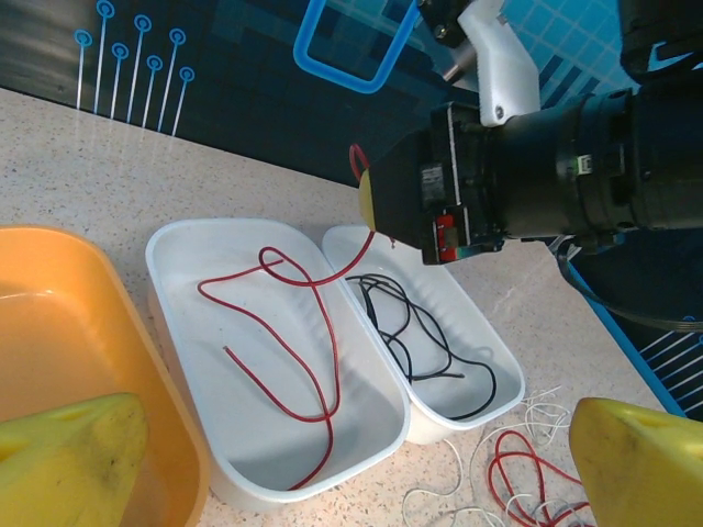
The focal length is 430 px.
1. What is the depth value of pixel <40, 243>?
30 cm.
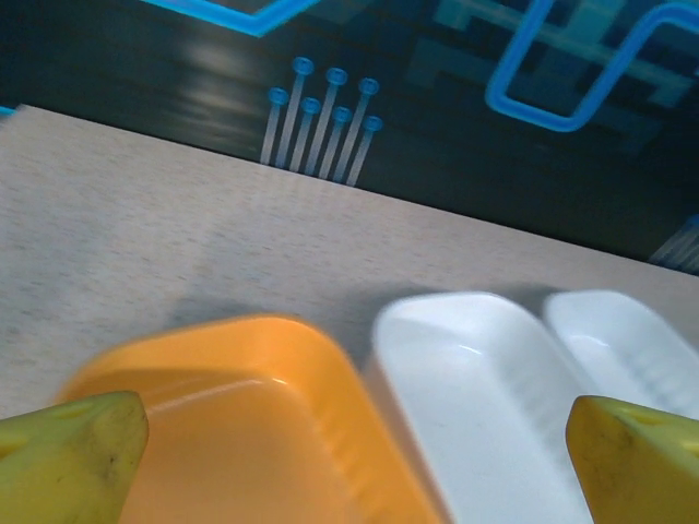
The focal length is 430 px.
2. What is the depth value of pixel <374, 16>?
42 cm.
